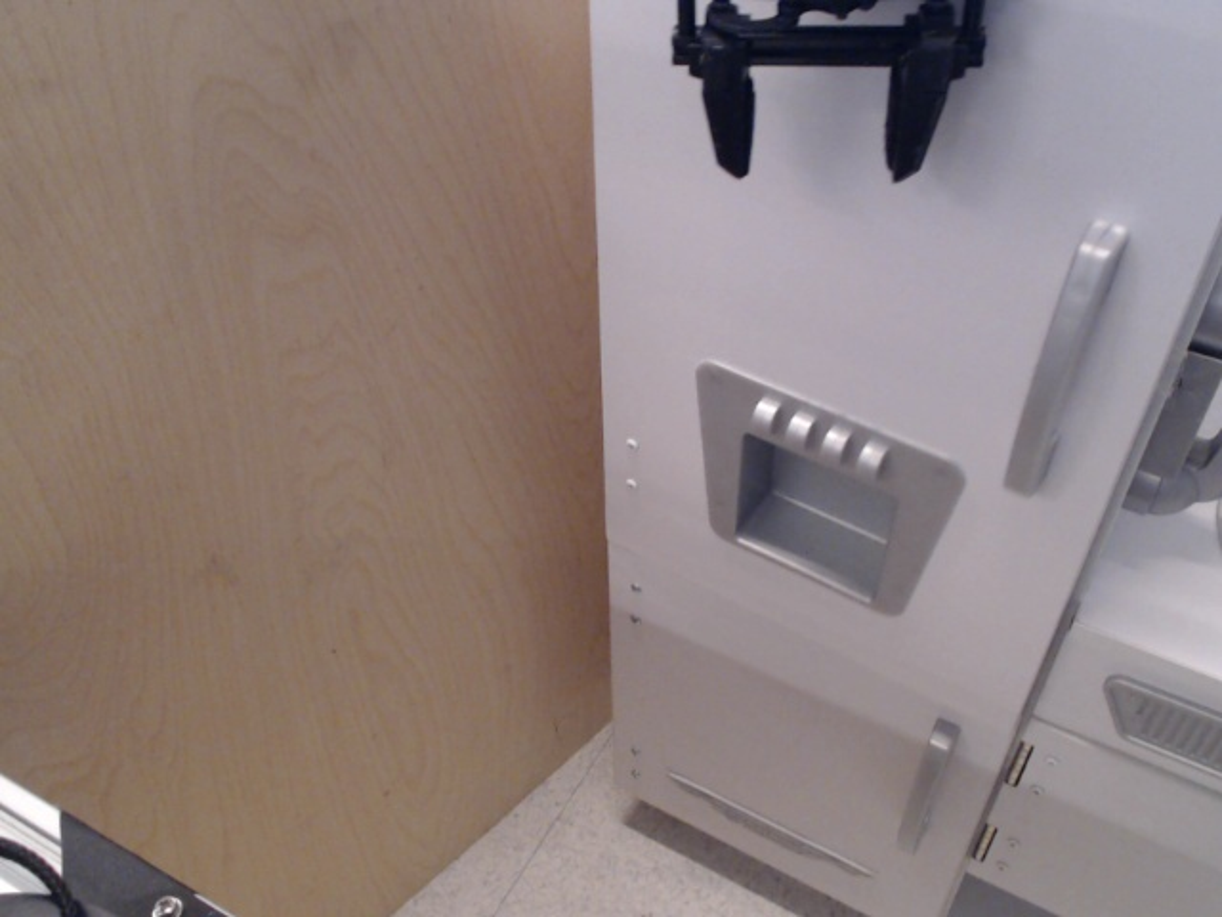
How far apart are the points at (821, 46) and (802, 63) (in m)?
0.008
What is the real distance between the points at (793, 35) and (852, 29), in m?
0.019
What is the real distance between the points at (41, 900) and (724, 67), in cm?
30.3
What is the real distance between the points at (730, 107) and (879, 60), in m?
0.050
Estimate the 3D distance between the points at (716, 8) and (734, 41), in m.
0.014
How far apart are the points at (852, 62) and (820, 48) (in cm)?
1.2
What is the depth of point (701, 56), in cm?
38.6
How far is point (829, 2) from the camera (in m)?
0.359
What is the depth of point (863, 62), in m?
0.380
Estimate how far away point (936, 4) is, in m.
0.372
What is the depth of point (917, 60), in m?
0.367
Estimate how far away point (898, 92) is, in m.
0.393
